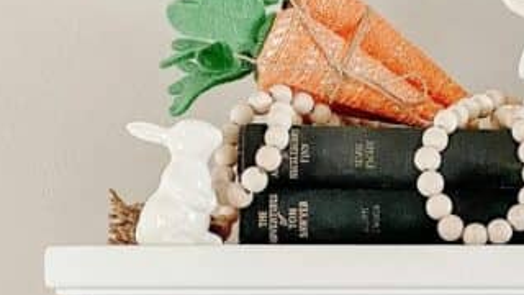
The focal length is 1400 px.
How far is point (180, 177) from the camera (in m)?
0.723
